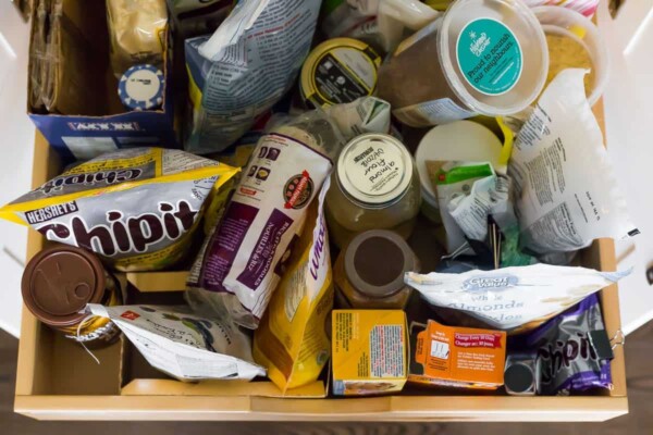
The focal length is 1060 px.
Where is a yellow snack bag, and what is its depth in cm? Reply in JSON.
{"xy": [299, 309], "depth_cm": 93.1}
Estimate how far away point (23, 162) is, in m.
1.181
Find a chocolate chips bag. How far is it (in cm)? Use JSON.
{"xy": [570, 350], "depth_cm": 97.7}
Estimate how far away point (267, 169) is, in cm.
97.0
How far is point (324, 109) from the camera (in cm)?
101.4
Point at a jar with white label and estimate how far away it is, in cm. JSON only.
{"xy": [372, 188], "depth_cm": 93.5}
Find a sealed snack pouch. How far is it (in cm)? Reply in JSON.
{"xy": [265, 218], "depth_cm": 95.7}
